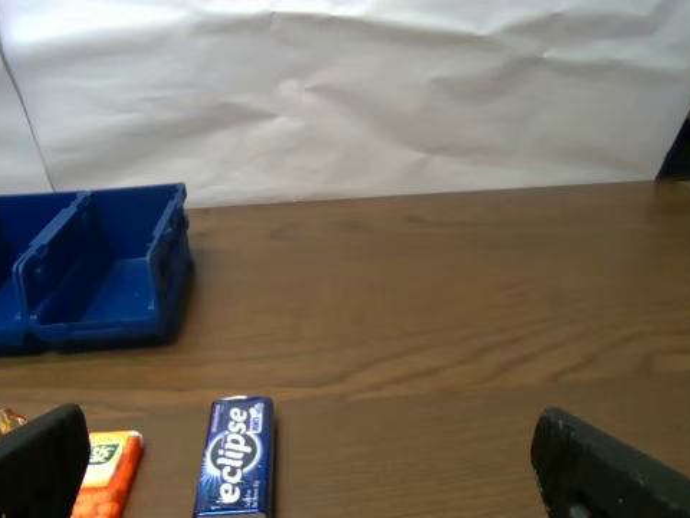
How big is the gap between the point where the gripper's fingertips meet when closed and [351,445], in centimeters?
21.2

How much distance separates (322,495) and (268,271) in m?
0.253

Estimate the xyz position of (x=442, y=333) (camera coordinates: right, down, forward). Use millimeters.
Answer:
(78, 61, 389)

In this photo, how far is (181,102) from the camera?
0.543 metres

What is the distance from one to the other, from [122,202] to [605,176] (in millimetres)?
612

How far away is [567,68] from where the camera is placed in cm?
58.0

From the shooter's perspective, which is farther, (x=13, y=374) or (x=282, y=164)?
(x=282, y=164)

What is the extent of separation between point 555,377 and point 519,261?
16.8 centimetres

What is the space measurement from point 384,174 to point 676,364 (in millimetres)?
375

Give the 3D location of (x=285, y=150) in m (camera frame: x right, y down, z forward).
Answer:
(-0.075, -0.136, 0.587)

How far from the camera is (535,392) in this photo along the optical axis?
33.3 cm

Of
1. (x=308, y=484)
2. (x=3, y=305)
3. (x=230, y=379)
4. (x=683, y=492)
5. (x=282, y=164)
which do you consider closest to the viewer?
(x=683, y=492)

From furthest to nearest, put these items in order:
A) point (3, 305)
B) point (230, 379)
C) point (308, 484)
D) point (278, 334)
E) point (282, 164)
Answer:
point (282, 164) > point (3, 305) > point (278, 334) > point (230, 379) > point (308, 484)

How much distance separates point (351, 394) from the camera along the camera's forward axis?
329 mm

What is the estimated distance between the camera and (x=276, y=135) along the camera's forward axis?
0.577 metres

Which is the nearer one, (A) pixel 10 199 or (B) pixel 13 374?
(B) pixel 13 374

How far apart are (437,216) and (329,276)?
187mm

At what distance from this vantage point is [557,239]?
0.529m

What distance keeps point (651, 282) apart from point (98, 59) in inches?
24.15

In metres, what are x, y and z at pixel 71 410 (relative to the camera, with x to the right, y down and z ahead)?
(-0.054, 0.030, 0.088)

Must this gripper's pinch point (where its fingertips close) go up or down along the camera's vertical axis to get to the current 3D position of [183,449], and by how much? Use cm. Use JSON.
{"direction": "down", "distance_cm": 8.8}

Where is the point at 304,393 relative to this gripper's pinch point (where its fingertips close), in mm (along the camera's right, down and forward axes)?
(-23, 63, 231)

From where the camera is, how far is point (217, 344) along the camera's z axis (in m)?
0.376

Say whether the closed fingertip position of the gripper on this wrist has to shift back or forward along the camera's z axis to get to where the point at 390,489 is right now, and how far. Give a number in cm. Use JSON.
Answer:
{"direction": "forward", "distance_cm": 16.8}

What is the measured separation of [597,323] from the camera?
15.79 inches

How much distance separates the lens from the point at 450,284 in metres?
0.452

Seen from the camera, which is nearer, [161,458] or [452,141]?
[161,458]
